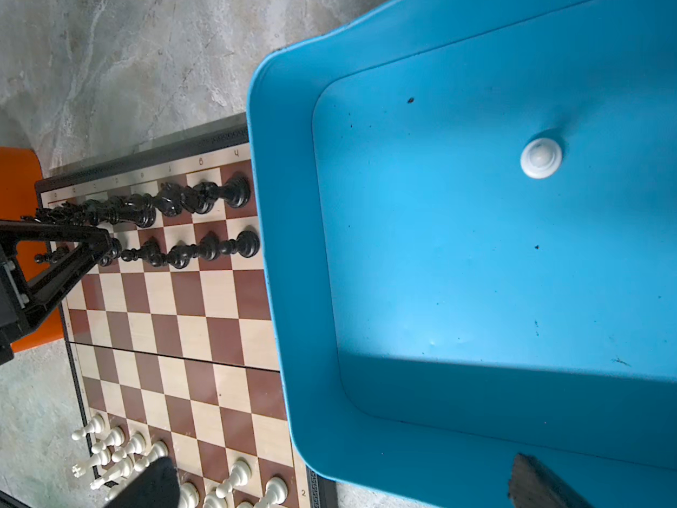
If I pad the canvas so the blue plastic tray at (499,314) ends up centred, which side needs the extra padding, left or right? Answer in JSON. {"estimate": "right"}
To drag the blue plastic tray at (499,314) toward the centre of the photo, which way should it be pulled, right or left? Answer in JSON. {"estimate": "left"}
